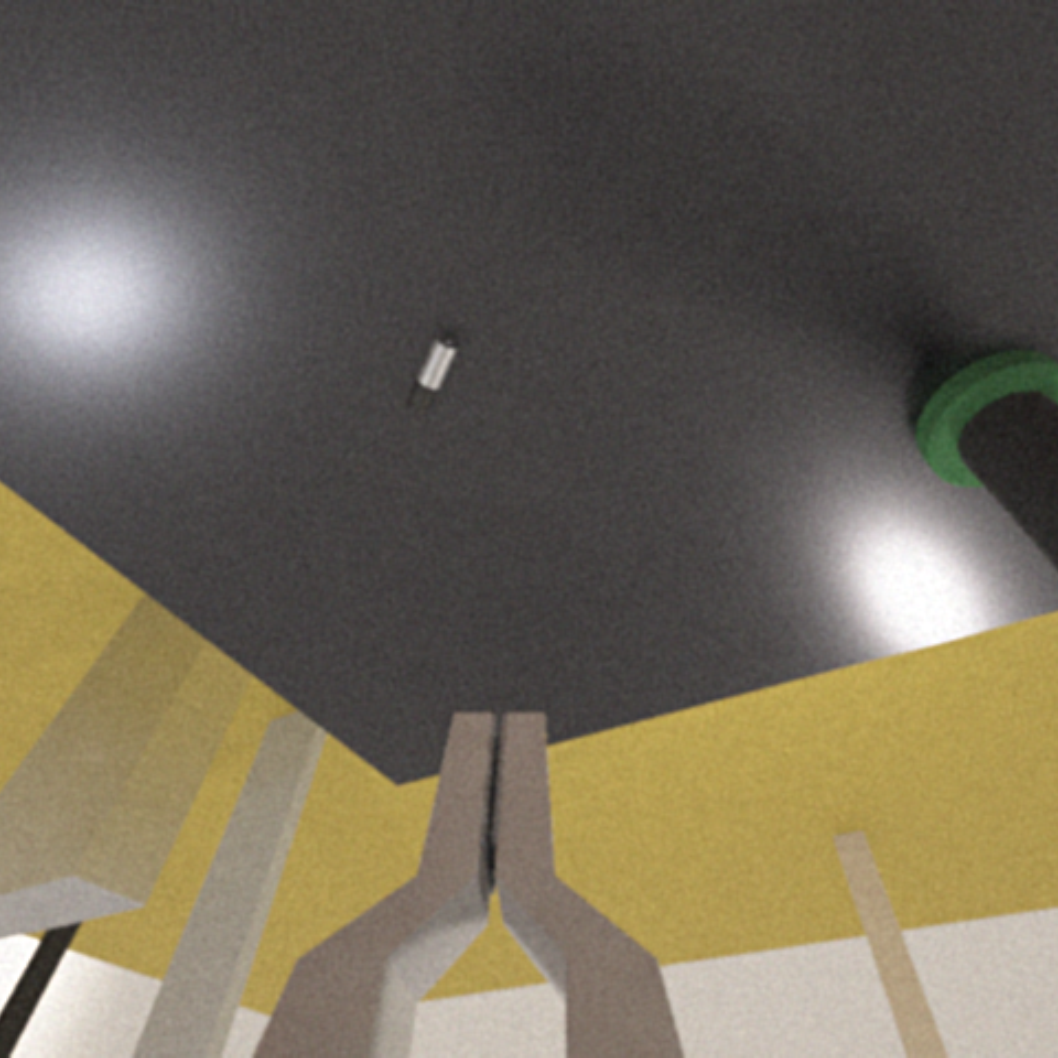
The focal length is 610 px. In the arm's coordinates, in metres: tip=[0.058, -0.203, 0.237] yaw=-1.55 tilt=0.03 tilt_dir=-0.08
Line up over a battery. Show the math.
Battery: pixel (430, 375)
Going straight down, the gripper lands at: (539, 265)
Offset right in the picture ≈ -0.065 m
Offset up in the picture ≈ -0.060 m
Picture right, in the arm's axes = (cos(yaw), sin(yaw)) = (cos(-1.55), sin(-1.55)) = (0.021, -1.000)
Picture up, in the arm's axes = (-sin(yaw), cos(yaw)) = (1.000, 0.021)
Move = offset right · picture right + offset up · picture up = -0.065 · (0.021, -1.000) + (-0.060) · (1.000, 0.021) = (-0.061, 0.064) m
New position = tip + move = (0.058, -0.203) + (-0.061, 0.064) = (-0.003, -0.139) m
Length of the move = √((-0.061)² + 0.064²) = 0.088 m
Lined up before the move (within 0.02 m)? 0.088 ≥ 0.02, so no
